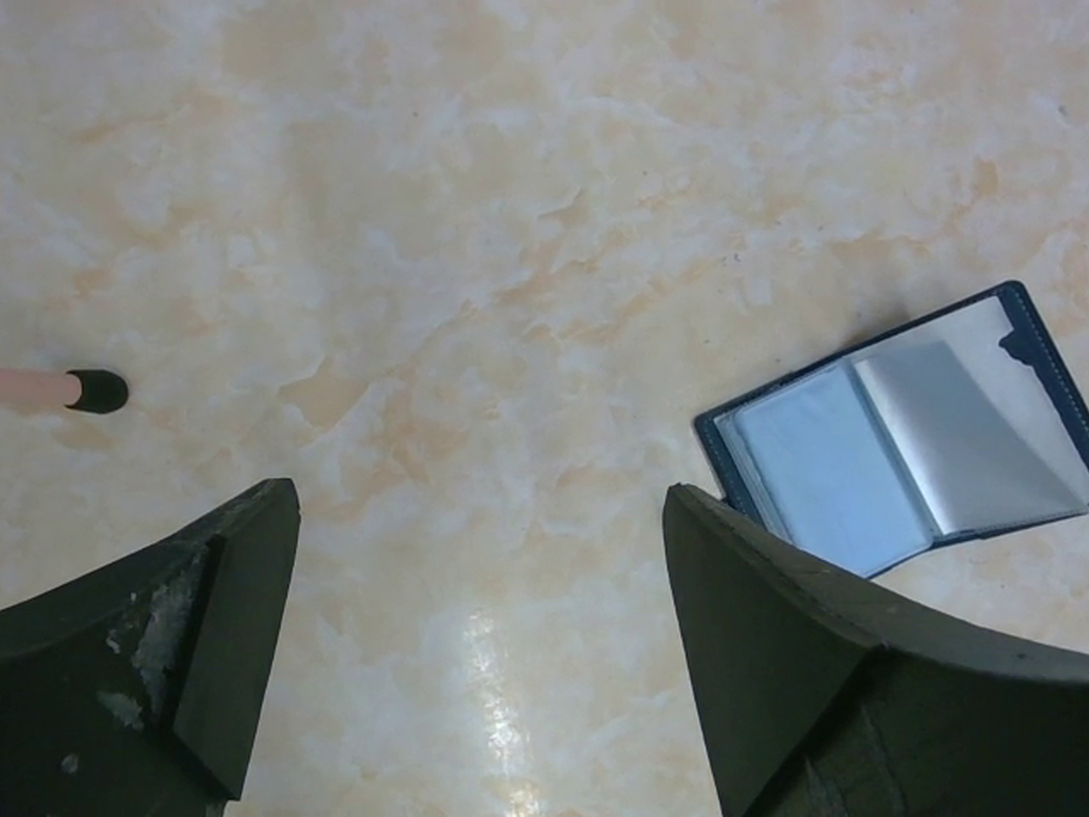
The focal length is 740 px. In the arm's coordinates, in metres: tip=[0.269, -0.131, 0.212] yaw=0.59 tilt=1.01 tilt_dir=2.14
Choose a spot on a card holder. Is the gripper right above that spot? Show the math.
Card holder: pixel (921, 446)
Spot straight below the gripper: (455, 508)
Gap right in the picture ~ 0.215 m
Gap up in the picture ~ 0.030 m
Picture right, in the arm's axes = (cos(yaw), sin(yaw)) = (cos(0.59), sin(0.59)) = (0.831, 0.556)
Picture up, in the arm's axes = (-sin(yaw), cos(yaw)) = (-0.556, 0.831)
Move = gap right * picture right + gap up * picture up = 0.215 * (0.831, 0.556) + 0.030 * (-0.556, 0.831) = (0.162, 0.144) m
Goal = tip + move = (0.269, -0.131) + (0.162, 0.144) = (0.431, 0.013) m
Length of the move = sqrt(0.162**2 + 0.144**2) = 0.217 m
Lined up (within 0.02 m)? 0.217 >= 0.02, so no
